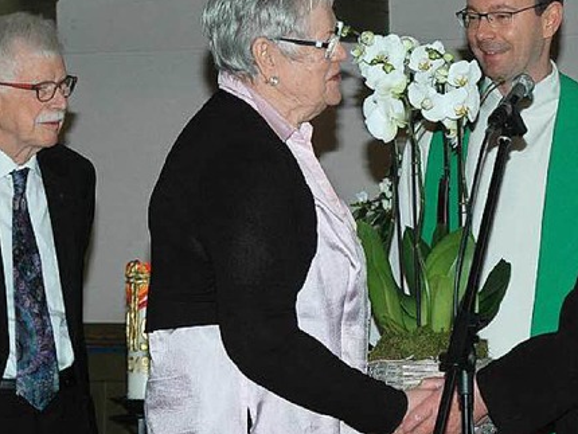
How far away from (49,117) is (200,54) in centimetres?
420

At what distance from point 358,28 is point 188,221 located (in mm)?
4521

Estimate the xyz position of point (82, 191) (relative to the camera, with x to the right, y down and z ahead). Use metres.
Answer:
(-0.57, -0.07, 4.59)

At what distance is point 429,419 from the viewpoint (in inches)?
143

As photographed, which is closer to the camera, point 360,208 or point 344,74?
point 360,208

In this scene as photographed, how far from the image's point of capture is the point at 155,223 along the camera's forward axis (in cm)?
339

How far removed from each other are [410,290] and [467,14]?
3.01 feet

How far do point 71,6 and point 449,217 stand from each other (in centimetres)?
490

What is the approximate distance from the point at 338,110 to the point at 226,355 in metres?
4.73

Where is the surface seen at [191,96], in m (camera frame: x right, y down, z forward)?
(-0.49, -0.61, 8.45)

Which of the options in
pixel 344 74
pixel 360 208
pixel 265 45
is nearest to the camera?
pixel 265 45

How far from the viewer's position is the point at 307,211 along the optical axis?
11.0ft

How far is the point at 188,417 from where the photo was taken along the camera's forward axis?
336 cm

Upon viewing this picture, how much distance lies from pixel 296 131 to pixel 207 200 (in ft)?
1.05

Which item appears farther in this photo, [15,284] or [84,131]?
[84,131]

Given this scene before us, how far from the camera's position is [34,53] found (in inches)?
169

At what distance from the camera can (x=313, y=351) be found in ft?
10.8

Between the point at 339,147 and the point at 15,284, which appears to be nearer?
the point at 15,284

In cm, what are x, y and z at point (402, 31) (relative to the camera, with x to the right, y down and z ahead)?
(55, -89, 801)

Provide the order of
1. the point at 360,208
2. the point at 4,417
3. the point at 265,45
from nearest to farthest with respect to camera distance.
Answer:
the point at 265,45, the point at 4,417, the point at 360,208

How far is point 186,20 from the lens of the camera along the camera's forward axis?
849cm

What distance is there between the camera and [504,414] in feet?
11.8

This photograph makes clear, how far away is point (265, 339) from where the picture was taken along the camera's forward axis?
10.6 feet
